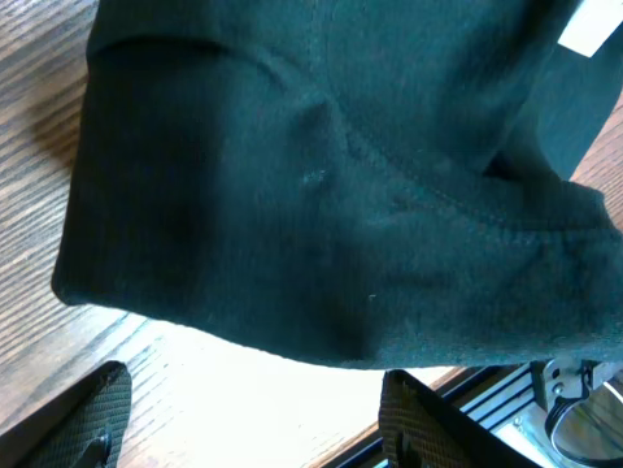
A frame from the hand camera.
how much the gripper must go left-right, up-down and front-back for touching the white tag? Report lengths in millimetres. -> Your fingertips get to the white tag if you move the hand 109 mm right, 74 mm up and 77 mm forward.
